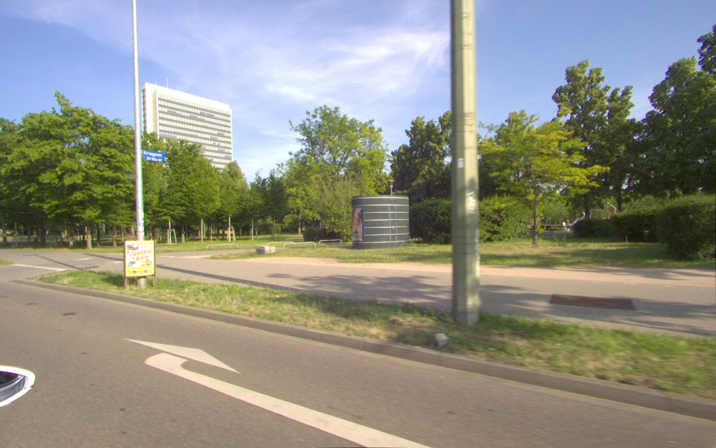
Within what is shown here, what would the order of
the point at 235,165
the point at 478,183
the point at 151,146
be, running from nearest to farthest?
the point at 478,183
the point at 151,146
the point at 235,165

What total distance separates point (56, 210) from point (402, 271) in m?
26.4

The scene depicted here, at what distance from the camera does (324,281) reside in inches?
368

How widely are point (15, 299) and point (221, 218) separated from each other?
32883mm

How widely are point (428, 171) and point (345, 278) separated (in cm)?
4203

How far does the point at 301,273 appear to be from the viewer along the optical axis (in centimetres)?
1065

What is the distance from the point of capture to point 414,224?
23.3 metres

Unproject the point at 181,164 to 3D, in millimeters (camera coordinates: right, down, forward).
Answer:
(-16452, -5894, 33970)

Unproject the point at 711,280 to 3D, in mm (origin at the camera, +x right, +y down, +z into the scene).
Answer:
(8015, 1089, 8311)

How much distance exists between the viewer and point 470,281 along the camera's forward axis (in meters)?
5.36

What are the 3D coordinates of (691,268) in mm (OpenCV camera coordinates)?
(9494, 1026, 10424)

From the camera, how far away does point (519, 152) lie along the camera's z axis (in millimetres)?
16474

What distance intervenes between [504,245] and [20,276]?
70.9 feet

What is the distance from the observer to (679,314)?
18.3 ft

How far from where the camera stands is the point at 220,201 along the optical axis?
34065mm

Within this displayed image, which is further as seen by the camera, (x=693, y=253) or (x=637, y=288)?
(x=693, y=253)

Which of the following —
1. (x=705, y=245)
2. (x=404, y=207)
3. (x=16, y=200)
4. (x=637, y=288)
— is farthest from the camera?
(x=16, y=200)

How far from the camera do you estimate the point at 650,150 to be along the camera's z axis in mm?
30745

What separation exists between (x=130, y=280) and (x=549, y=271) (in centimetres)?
1155

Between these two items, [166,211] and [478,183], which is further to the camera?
[166,211]

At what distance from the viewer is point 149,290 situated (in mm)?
8585

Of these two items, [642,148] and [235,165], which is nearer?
[642,148]

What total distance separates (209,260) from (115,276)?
4200mm
